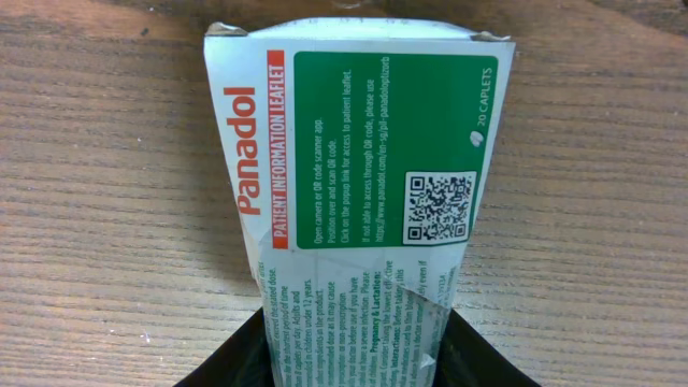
In camera coordinates, the surface at (72, 324) has a depth of 11.3 cm.
Seen from the camera, the surface at (185, 160) lies at a depth of 9.6 cm.
The surface at (355, 272) is at a depth of 6.8 cm.
Looking through the camera, the surface at (573, 210) is about 10.2 cm away.
Measured from the camera, the closer of the surface at (659, 245) and the surface at (406, 96) is the surface at (406, 96).
The surface at (667, 247) lies at roughly 10.7 cm from the camera.
